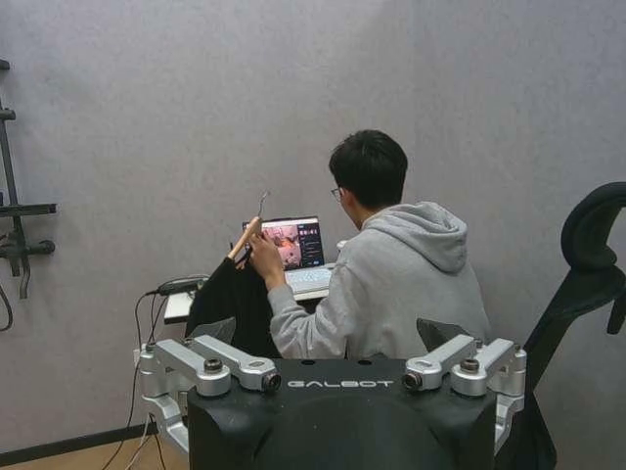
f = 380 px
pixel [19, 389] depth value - 1.6 m
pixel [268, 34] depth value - 1.7 m
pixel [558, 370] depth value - 1.3 m
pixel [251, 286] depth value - 1.0 m
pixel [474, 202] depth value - 1.6 m
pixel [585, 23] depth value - 1.1 m
